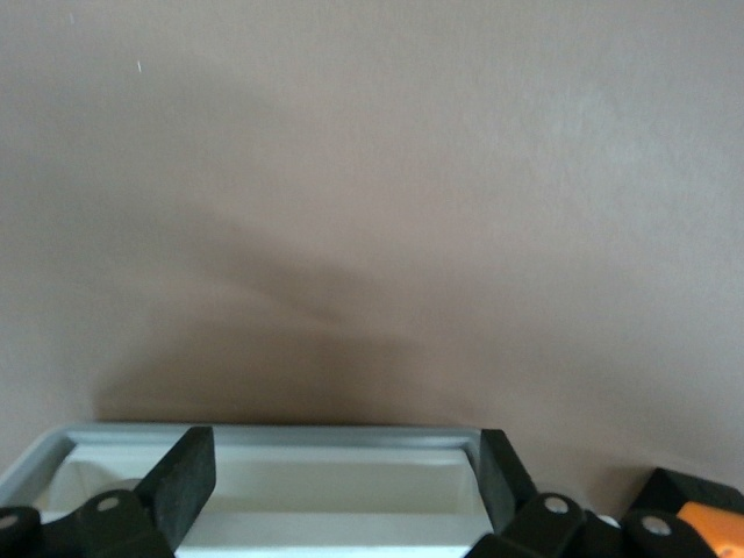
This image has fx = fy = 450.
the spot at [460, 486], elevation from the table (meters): 0.030
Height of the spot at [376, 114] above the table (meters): 0.000
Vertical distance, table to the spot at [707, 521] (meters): 0.044
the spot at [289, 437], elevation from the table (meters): 0.015
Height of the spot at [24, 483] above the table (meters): 0.054
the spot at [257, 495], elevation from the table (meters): 0.031
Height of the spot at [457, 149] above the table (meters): 0.000
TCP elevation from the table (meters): 0.121
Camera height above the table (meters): 0.253
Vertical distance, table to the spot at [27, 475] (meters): 0.049
